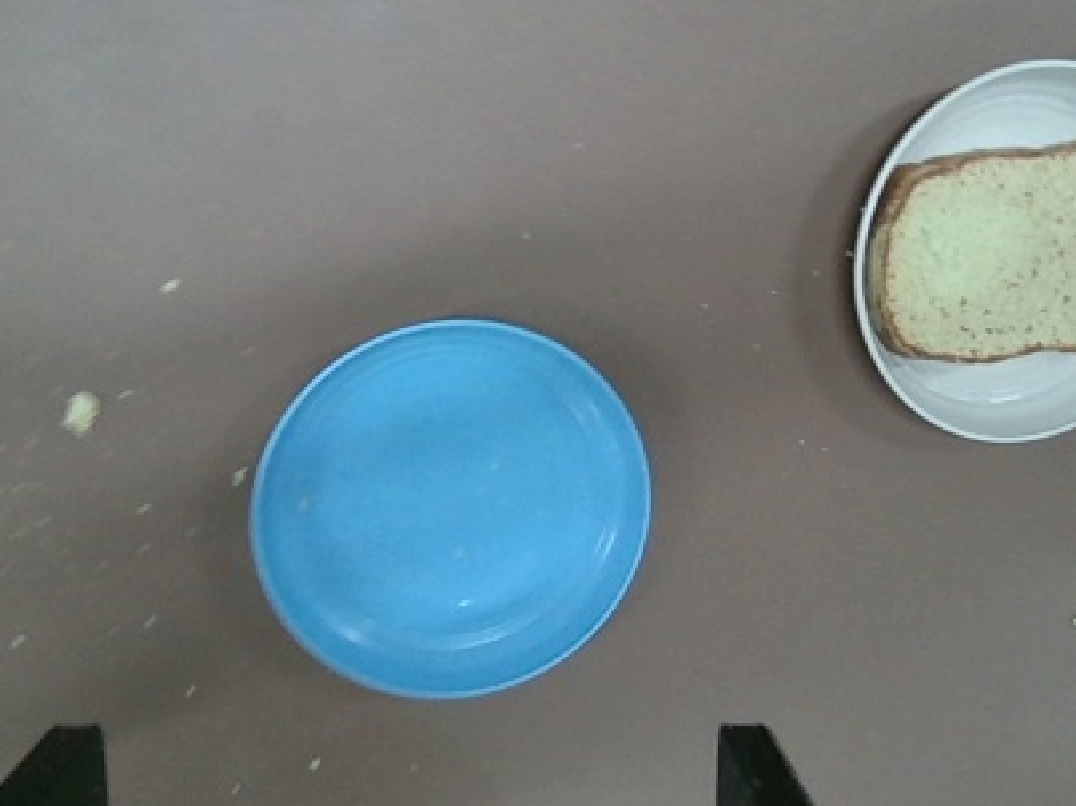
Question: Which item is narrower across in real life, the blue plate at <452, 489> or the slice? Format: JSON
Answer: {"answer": "slice"}

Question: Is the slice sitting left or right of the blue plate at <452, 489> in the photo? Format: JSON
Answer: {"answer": "right"}

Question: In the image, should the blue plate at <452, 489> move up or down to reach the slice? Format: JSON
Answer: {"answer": "up"}

